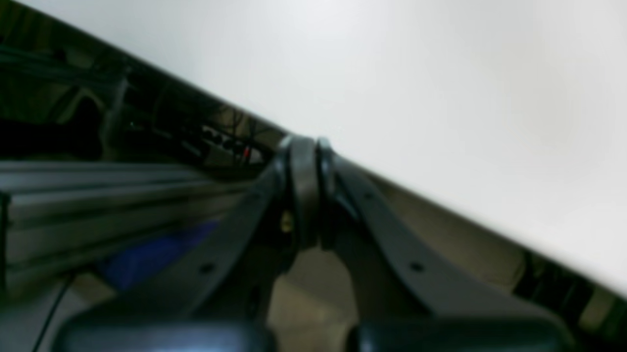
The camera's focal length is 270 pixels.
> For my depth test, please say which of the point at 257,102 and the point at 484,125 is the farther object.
The point at 257,102.
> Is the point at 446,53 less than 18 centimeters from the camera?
Yes.
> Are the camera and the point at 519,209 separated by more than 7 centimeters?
Yes.
